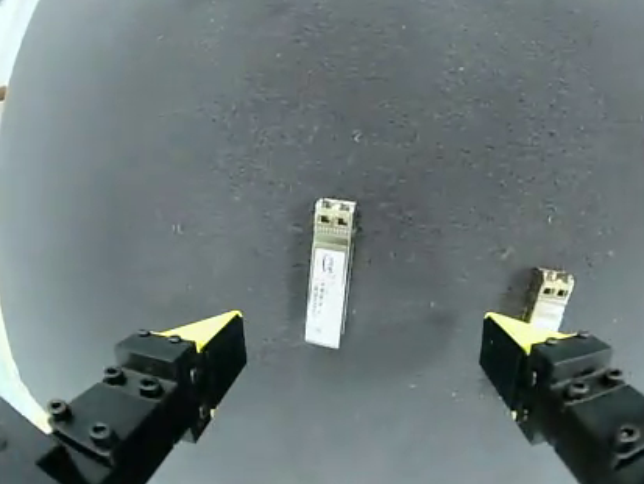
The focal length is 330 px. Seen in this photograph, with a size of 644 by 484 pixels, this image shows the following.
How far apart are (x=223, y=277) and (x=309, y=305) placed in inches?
1.55

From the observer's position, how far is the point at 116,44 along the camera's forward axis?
0.142 m

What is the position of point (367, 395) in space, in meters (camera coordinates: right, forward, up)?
(0.017, 0.125, -0.064)

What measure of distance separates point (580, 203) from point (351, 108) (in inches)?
3.72

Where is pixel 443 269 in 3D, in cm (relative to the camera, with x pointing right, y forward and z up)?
(4.3, 11.1, -1.0)

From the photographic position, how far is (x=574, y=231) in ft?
0.314

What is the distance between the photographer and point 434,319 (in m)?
0.114

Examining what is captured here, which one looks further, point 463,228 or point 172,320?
point 172,320

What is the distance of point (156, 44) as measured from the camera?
13.3 centimetres

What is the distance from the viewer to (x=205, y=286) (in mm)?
137

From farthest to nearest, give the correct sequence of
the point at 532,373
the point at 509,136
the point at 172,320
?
the point at 172,320 → the point at 509,136 → the point at 532,373

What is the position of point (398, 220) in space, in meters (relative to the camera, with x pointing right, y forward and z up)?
(0.027, 0.114, 0.007)

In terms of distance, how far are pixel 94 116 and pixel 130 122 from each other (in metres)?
0.038

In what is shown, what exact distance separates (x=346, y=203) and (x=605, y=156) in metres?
0.103

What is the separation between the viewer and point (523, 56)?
9.1cm

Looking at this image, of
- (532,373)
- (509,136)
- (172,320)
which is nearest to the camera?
(532,373)

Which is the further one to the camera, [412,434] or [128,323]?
[128,323]

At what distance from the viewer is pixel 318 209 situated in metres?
0.114

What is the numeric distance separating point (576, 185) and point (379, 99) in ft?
0.267

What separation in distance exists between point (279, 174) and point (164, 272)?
0.243ft

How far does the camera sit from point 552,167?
0.311 feet

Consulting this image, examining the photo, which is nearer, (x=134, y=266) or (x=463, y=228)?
(x=463, y=228)

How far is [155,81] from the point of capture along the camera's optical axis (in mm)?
134
